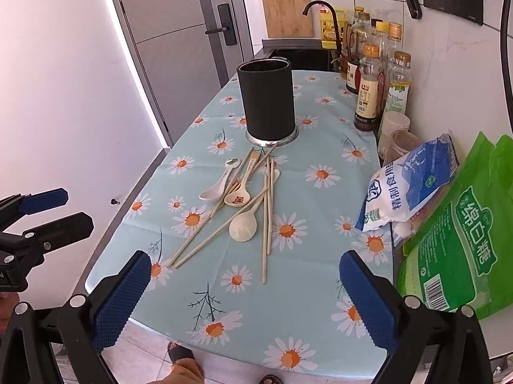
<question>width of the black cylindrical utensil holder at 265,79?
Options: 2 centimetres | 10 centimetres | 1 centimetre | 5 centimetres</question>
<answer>10 centimetres</answer>
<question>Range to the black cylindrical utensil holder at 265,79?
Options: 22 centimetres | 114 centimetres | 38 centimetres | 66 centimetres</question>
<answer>38 centimetres</answer>
